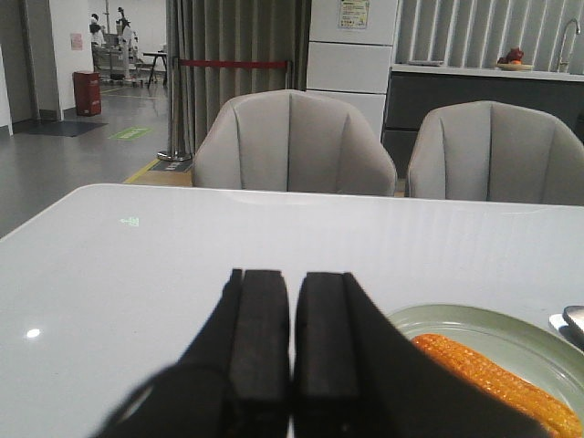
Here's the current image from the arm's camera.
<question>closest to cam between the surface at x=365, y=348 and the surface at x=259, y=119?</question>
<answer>surface at x=365, y=348</answer>
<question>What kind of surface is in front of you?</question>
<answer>A white tabletop</answer>
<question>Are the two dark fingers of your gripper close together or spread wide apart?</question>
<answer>Close together</answer>
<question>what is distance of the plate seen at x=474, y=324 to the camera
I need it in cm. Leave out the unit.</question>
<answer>45.2</answer>
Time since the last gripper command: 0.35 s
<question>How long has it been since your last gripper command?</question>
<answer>It has been 0.35 s since my last gripper command.</answer>
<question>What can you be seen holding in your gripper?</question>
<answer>Nothing visible</answer>
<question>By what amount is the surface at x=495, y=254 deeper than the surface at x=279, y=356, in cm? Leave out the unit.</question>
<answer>57.2</answer>
